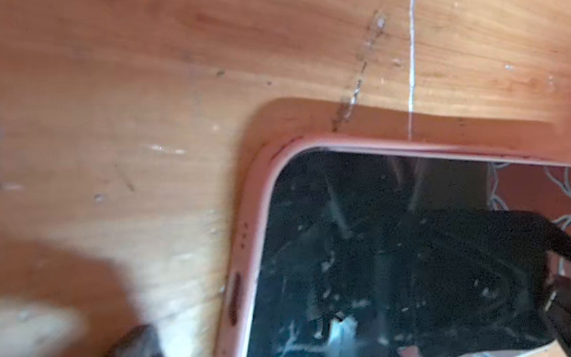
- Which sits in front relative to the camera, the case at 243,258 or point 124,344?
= point 124,344
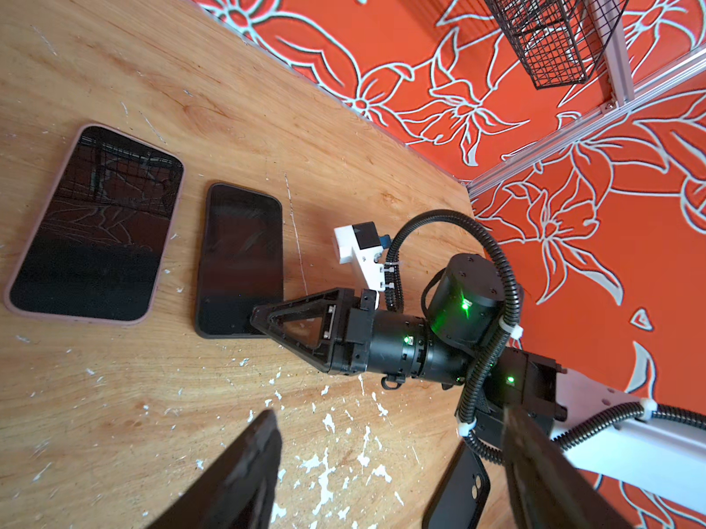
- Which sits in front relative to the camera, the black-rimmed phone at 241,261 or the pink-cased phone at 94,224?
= pink-cased phone
